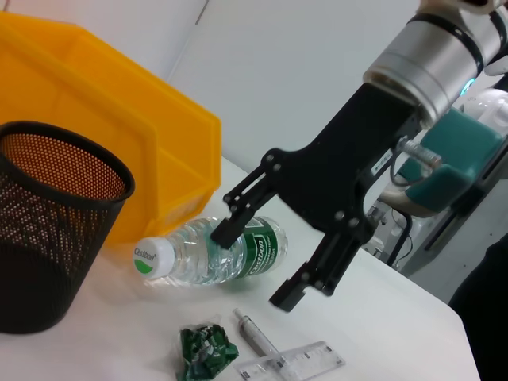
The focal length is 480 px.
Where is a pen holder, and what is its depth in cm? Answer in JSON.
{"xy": [48, 222], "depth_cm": 26.1}
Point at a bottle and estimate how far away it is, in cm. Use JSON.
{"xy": [214, 252], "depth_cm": 41.4}
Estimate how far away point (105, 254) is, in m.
0.405
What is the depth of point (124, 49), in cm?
63.8
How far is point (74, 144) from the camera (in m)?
0.317
